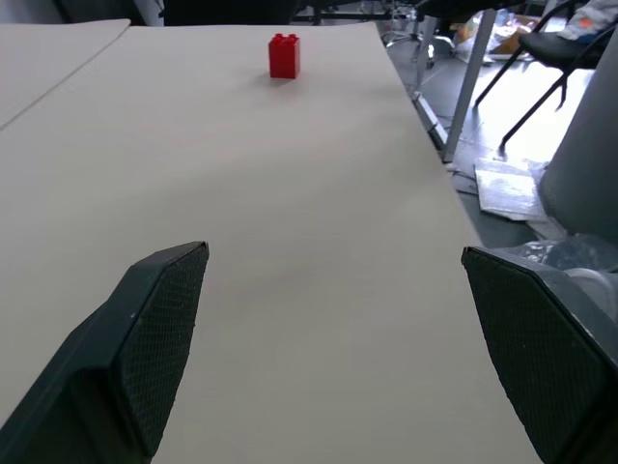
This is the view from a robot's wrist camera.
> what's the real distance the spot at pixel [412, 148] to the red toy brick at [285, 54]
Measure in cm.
roughly 21.3 cm
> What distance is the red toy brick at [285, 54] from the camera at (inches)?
roughly 18.2 in
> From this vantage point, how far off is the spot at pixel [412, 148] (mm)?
roughly 360 mm
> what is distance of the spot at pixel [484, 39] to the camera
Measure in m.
roughly 1.161 m
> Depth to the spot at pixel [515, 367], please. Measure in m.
roughly 0.077 m
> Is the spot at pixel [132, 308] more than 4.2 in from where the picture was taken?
no
